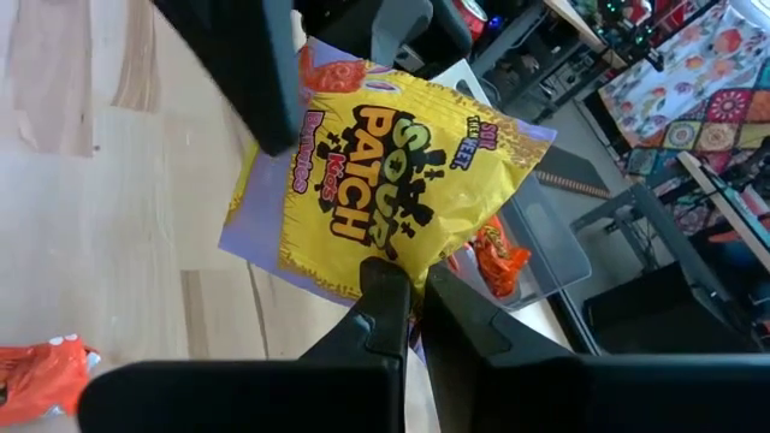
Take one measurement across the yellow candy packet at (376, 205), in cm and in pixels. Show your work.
Actual size ≈ 6.5 cm
Edges: (338, 301), (427, 82)
Size in the image = √((427 - 338)² + (301 - 82)²) = 236 px
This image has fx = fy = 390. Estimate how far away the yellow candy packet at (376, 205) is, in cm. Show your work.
Distance = focal length × actual size / size in the image = 390 × 6.5 / 236 = 10.7 cm
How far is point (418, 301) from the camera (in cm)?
9.6
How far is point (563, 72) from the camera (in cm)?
359.5
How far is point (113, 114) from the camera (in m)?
0.269
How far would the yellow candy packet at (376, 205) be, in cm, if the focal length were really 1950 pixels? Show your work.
Distance = focal length × actual size / size in the image = 1950 × 6.5 / 236 = 53.7 cm
